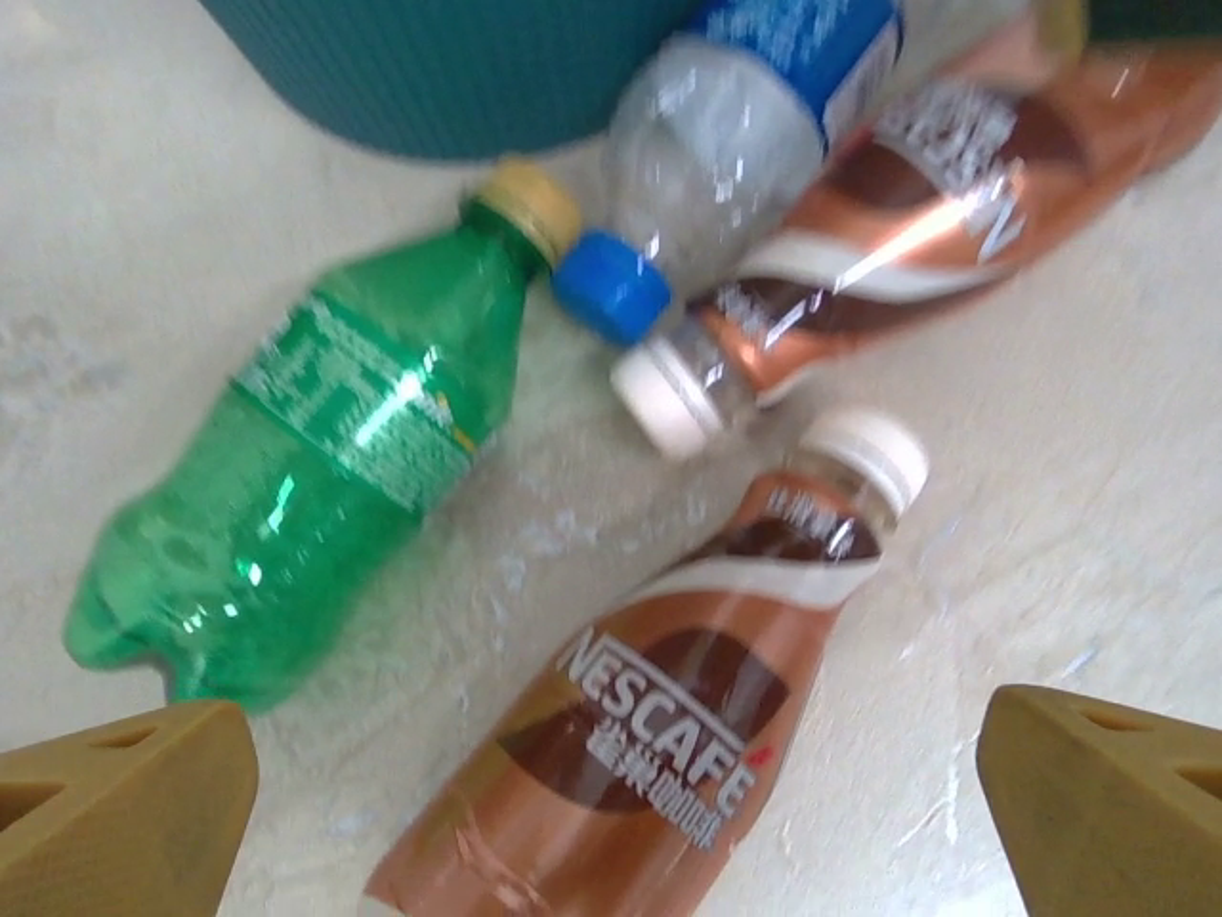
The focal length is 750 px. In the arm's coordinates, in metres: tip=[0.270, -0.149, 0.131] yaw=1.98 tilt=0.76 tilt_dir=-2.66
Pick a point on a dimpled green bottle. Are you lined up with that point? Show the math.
Dimpled green bottle: at (226, 574)
Spot straight below the gripper: (628, 711)
Offset right in the image ≈ -0.088 m
Offset up in the image ≈ 0.027 m
Image right, in the arm's axes = (cos(yaw), sin(yaw)) = (cos(1.98), sin(1.98)) = (-0.398, 0.917)
Image up, in the arm's axes = (-sin(yaw), cos(yaw)) = (-0.917, -0.398)
Move = offset right × image right + offset up × image up = -0.088 × (-0.398, 0.917) + 0.027 × (-0.917, -0.398) = (0.010, -0.091) m
Goal = tip + move = (0.270, -0.149) + (0.010, -0.091) = (0.280, -0.240) m
Distance to move = √(0.010² + (-0.091)²) = 0.092 m
Lined up (within 0.02 m)? 0.092 ≥ 0.02, so no
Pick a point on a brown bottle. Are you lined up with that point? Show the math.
Brown bottle: at (617, 784)
Spot straight below the gripper: (628, 711)
Offset right in the image ≈ -0.002 m
Offset up in the image ≈ -0.014 m
Image right, in the arm's axes = (cos(yaw), sin(yaw)) = (cos(1.98), sin(1.98)) = (-0.398, 0.917)
Image up, in the arm's axes = (-sin(yaw), cos(yaw)) = (-0.917, -0.398)
Move = offset right × image right + offset up × image up = -0.002 × (-0.398, 0.917) + (-0.014) × (-0.917, -0.398) = (0.014, 0.004) m
Goal = tip + move = (0.270, -0.149) + (0.014, 0.004) = (0.284, -0.145) m
Distance to move = √(0.014² + 0.004²) = 0.015 m
Lined up (within 0.02 m)? 0.015 < 0.02, so yes
